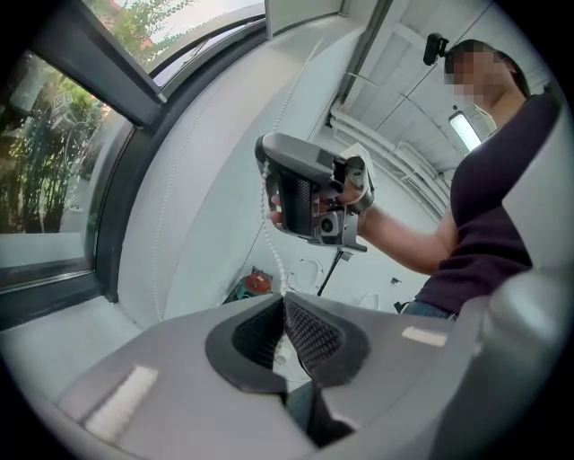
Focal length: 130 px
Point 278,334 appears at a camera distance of 91 mm.
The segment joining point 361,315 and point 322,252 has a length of 1723 mm.
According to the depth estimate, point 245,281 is 1251 mm from the camera.
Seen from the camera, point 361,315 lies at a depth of 63 mm.
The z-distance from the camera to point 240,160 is 307 mm.
